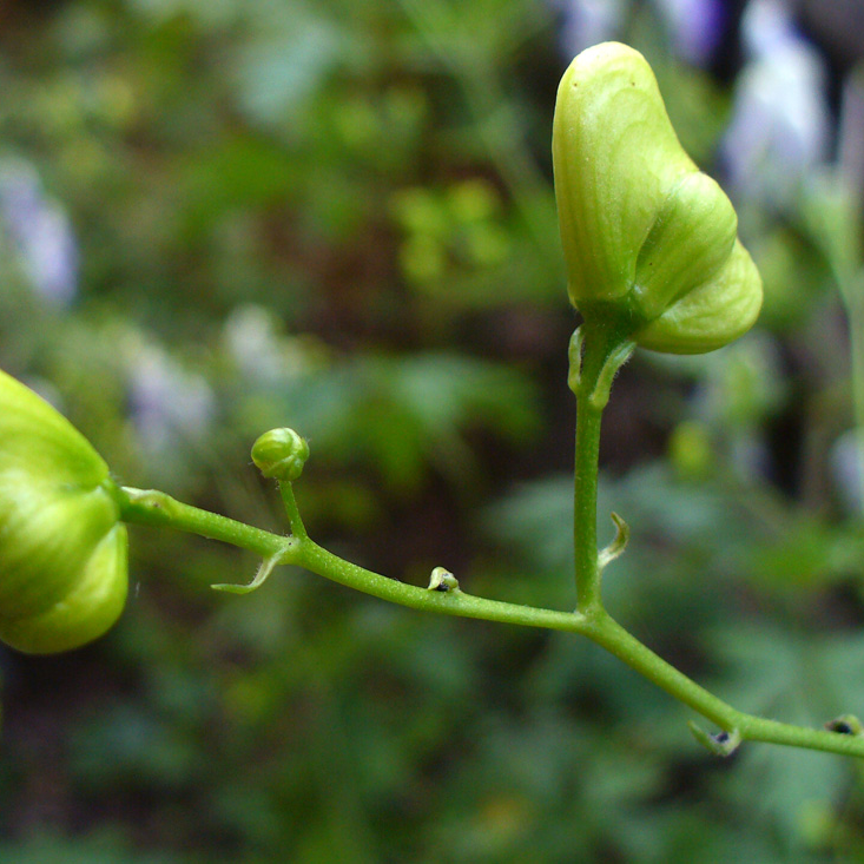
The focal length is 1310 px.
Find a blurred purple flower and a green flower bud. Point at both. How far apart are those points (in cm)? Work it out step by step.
Blurred purple flower: at (38, 232), depth ≈ 24.9 cm
Green flower bud: at (644, 213), depth ≈ 6.4 cm
Offset across the image ≈ 8.9 cm
Depth offset = 24.9 - 6.4 = 18.5 cm
Straight-line distance = √(offset across the image² + depth offset²) = √(8.9² + 18.5²) = 20.5 cm
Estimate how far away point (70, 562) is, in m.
0.059
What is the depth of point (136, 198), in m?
0.307
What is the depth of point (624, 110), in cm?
6.2
